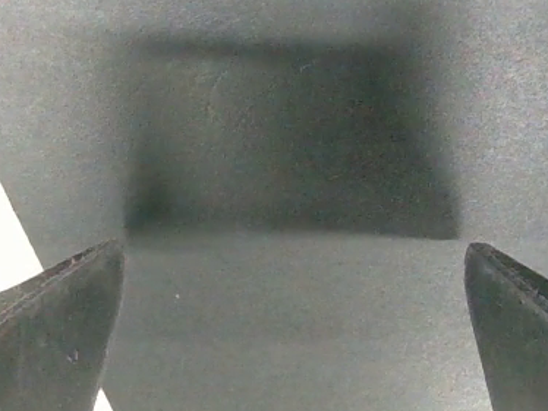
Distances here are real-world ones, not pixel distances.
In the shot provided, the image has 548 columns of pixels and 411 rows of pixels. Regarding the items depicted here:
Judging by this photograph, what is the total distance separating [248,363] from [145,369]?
0.034 m

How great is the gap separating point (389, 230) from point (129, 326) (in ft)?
0.285

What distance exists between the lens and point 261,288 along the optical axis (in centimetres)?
17.4

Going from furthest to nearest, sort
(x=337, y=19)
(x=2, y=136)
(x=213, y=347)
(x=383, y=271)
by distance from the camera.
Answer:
(x=213, y=347), (x=383, y=271), (x=2, y=136), (x=337, y=19)

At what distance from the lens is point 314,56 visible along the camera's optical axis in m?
0.131

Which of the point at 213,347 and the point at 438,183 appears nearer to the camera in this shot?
the point at 438,183

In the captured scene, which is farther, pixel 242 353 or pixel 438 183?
pixel 242 353

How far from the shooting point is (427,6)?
0.123 metres

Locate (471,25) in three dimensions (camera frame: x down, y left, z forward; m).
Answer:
(-0.041, -0.044, 0.124)

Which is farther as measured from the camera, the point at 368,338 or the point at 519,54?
the point at 368,338

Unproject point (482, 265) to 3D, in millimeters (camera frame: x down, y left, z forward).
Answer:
(14, -49, 131)

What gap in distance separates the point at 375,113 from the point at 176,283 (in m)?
0.078

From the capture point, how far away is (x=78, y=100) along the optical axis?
140 millimetres

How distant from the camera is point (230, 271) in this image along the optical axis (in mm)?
170

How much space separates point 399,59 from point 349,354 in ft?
0.335

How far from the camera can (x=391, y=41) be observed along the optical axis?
0.419 ft

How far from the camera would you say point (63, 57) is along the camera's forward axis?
0.134 meters

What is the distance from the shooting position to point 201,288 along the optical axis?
175 millimetres

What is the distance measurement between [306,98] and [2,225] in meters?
0.092

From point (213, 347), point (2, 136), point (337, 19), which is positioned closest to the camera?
point (337, 19)

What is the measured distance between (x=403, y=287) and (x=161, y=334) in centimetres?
7.7

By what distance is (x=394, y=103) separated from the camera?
13.7 cm

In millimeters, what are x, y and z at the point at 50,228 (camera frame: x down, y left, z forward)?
(6, 61, 163)
